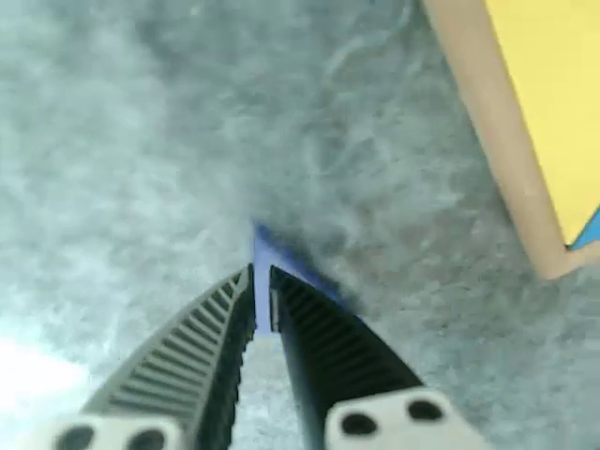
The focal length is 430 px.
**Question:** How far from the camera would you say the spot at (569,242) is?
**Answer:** Looks like 0.153 m.

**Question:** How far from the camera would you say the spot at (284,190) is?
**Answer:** Looks like 0.144 m.

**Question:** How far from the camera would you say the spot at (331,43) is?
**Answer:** Looks like 0.117 m.

